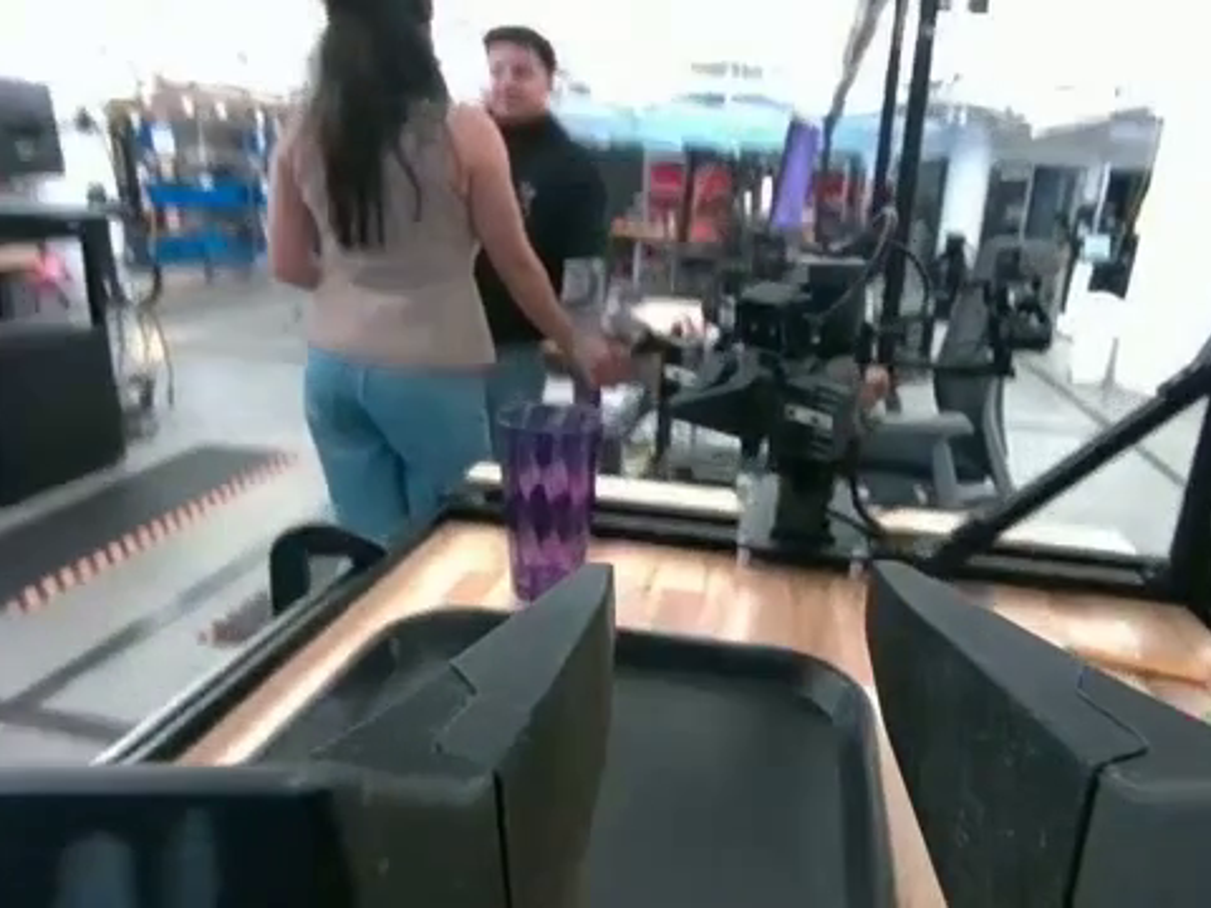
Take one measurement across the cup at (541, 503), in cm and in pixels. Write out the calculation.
Real size ≈ 7.1 cm
Endpoints: (505, 503), (591, 503)
Size in pixels = 591 − 505 = 86 px
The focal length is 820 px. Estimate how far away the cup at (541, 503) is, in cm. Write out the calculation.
Depth = focal length × real size / size in pixels = 820 × 7.1 / 86 = 67.7 cm
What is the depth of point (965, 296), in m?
2.179
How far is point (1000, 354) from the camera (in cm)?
188.6
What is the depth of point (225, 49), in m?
5.200
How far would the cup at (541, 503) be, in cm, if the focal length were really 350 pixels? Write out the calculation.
Depth = focal length × real size / size in pixels = 350 × 7.1 / 86 = 28.9 cm
